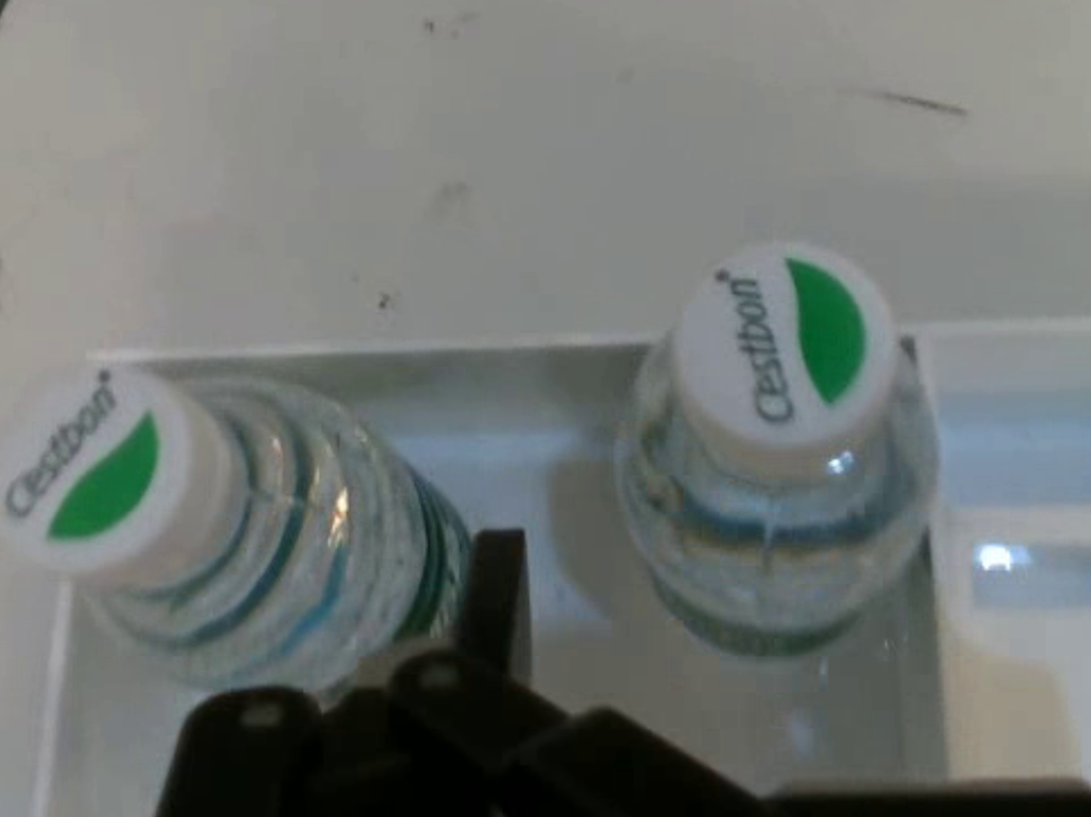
Work out how far the tray seen at (994,668) is from the white Cestbon cap seen at (784,342).
=> The distance is about 13cm.
Across, is the white Cestbon cap seen at (784,342) bigger than 2cm? Write 1 for yes and 0 for no.
=> 1
distance from camera to the white Cestbon cap seen at (784,342)?
=> Maybe 19cm.
Looking at this photo, what's the depth of the tray seen at (994,668)?
=> I'd estimate 29cm.
